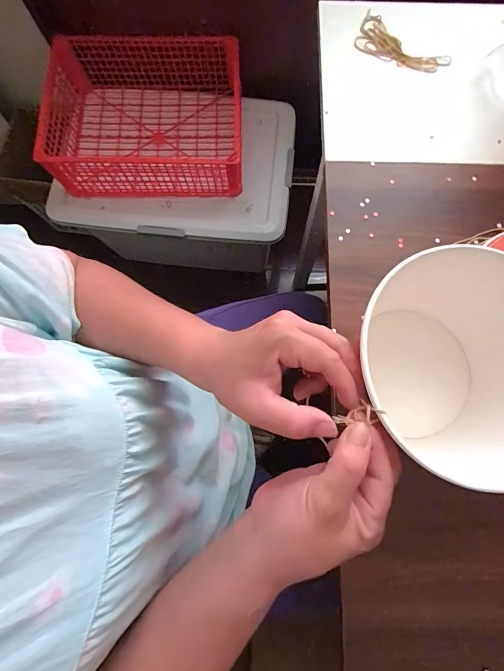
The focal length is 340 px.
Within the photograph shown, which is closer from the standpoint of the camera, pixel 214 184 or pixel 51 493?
pixel 51 493

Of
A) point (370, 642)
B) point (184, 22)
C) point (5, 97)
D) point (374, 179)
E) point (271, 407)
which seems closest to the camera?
point (271, 407)

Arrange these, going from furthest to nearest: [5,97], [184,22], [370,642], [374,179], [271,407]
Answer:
1. [5,97]
2. [184,22]
3. [374,179]
4. [370,642]
5. [271,407]

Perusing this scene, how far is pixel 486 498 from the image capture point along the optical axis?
341 millimetres

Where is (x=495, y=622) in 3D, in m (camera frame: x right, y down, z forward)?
(0.221, 0.255, 0.321)

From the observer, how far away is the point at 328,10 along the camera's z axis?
45.6 cm

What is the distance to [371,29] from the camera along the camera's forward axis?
45.0 cm

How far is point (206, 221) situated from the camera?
0.853 meters

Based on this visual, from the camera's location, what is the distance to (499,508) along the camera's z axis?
33.8 cm

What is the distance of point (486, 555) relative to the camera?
33.3cm

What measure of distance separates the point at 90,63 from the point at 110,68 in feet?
0.153

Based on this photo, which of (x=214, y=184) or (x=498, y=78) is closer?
(x=498, y=78)

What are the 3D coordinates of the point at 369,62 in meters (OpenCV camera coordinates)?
(0.174, -0.405, 0.455)

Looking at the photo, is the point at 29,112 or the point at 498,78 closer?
the point at 498,78

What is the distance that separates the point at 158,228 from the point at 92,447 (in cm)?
70.9

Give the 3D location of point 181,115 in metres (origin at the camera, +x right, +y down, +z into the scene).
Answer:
(-0.192, -0.618, 0.901)

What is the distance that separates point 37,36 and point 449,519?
3.938ft

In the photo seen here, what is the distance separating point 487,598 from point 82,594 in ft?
1.129

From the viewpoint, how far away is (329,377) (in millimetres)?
233

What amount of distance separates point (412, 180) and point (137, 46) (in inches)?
30.87

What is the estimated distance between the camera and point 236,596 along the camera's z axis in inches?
9.19

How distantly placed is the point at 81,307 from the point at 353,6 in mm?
580

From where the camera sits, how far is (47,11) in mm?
726
